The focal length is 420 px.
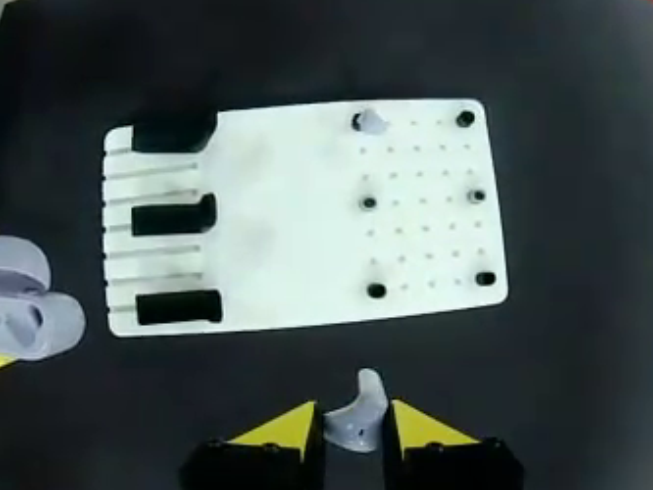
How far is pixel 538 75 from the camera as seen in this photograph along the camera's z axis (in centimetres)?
30.6

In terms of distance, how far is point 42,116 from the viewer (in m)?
0.298

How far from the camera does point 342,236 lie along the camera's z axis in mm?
286

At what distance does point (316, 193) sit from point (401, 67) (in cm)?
12.3

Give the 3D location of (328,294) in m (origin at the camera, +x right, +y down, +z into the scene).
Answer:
(0.001, 0.034, 0.283)

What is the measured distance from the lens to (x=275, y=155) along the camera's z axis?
290 millimetres

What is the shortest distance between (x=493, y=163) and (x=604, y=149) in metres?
0.120

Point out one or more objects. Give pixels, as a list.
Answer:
- small pale earbud (355, 418)
- case (12, 318)

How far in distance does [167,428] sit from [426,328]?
0.210m

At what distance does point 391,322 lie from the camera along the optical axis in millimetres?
287

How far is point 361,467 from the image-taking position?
0.917ft

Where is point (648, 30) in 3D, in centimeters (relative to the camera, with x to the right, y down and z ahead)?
(35.4, -25.1, 31.6)

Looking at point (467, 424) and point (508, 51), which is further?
point (508, 51)

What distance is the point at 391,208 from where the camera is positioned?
0.945 ft

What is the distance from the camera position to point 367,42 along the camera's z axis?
0.305 m

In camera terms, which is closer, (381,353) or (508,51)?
(381,353)

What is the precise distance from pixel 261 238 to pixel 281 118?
0.088m
